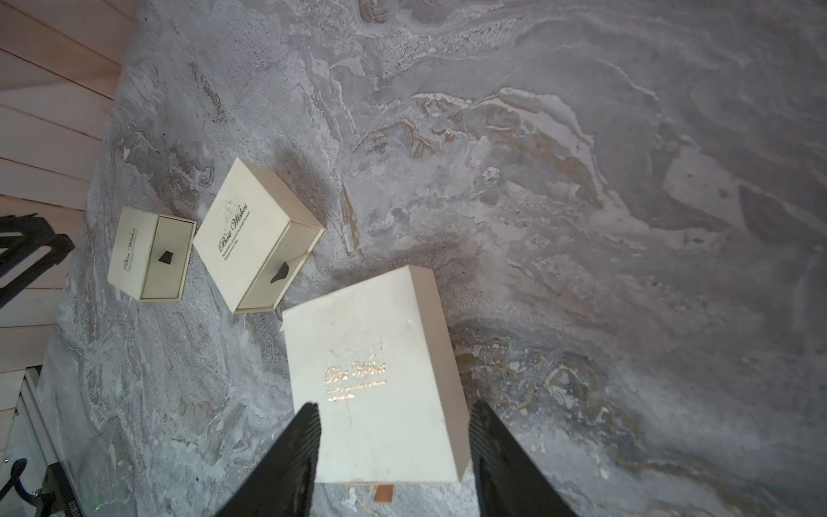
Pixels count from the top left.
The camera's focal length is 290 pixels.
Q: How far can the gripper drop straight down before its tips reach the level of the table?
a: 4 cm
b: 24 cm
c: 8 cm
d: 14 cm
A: c: 8 cm
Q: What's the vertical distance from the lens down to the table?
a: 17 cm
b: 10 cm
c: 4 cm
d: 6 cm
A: a: 17 cm
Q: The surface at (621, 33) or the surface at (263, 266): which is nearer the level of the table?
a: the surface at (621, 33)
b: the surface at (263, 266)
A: a: the surface at (621, 33)
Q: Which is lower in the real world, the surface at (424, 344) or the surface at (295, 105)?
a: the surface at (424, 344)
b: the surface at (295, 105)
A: b: the surface at (295, 105)
